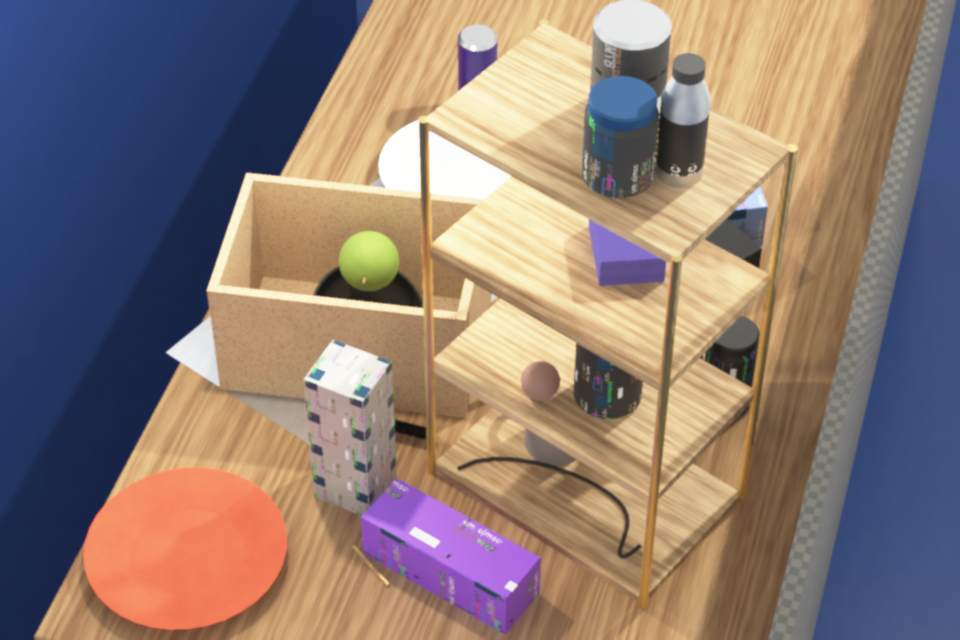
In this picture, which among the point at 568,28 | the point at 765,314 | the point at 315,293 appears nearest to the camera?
the point at 765,314

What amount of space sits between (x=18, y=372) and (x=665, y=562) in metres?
1.013

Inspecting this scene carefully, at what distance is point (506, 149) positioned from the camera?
6.738ft

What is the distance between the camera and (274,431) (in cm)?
252.1

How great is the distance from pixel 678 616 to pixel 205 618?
0.517 meters

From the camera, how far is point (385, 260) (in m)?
2.522

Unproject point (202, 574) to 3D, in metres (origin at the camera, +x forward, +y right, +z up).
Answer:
(2.373, -0.309, -0.283)

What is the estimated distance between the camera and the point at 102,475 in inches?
130.33

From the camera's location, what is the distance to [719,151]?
2.052m

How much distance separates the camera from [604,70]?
2023mm

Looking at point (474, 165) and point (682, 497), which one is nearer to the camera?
point (682, 497)

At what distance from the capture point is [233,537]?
7.902 ft

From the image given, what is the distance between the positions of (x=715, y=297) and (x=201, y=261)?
1.552 meters

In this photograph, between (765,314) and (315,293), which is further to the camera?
(315,293)

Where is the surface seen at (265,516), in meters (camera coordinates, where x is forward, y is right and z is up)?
(2.413, -0.243, -0.222)

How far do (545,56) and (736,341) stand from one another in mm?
478

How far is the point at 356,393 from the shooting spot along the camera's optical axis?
2291 mm
